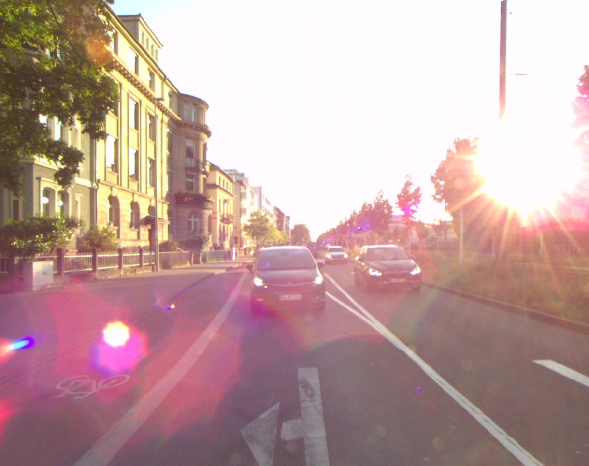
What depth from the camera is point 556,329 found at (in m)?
7.85

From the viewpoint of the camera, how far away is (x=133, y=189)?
32.1 m

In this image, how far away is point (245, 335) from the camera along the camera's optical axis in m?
8.55

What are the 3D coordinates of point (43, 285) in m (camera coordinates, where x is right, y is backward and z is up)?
(-8.25, -14.29, -1.74)

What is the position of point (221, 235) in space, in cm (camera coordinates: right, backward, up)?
(-1054, -6271, -47)

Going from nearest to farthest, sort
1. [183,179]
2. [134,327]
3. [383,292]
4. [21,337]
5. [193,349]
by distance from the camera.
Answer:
1. [193,349]
2. [21,337]
3. [134,327]
4. [383,292]
5. [183,179]

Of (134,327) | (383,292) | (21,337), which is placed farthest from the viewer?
(383,292)

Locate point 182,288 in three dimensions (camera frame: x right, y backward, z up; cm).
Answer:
(-449, -1738, -223)

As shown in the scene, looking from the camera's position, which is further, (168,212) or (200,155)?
(200,155)

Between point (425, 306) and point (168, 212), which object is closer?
point (425, 306)

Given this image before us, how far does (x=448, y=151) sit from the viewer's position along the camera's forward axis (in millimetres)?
19560

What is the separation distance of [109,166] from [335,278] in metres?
16.9

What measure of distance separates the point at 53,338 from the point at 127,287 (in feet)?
30.1

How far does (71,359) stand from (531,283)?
42.4ft

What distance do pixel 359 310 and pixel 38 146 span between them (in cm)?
964

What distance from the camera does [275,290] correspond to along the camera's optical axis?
32.5 ft

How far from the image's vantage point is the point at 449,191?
62.7 feet

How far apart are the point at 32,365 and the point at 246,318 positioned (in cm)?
505

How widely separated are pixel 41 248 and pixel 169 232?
2340 centimetres

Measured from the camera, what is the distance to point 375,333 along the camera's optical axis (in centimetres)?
829

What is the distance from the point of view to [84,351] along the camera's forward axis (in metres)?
7.37

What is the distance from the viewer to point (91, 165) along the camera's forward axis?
25.8 metres

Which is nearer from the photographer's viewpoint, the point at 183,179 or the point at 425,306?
the point at 425,306
